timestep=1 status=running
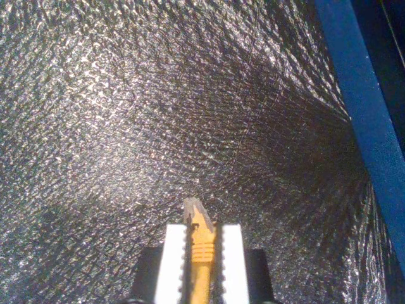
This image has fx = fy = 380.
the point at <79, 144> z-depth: 12 inches
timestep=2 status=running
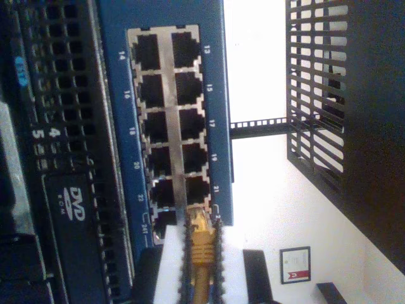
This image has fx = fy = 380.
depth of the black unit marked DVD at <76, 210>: 6 inches
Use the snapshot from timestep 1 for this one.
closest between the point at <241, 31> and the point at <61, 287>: The point at <61, 287>
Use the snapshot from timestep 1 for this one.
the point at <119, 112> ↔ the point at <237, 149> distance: 4 inches
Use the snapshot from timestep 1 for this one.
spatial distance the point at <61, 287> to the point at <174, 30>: 9 inches
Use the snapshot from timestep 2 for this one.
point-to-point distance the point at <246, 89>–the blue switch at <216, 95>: 100 inches
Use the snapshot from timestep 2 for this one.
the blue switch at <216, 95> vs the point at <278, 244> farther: The point at <278, 244>
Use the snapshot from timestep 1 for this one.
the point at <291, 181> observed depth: 13 inches
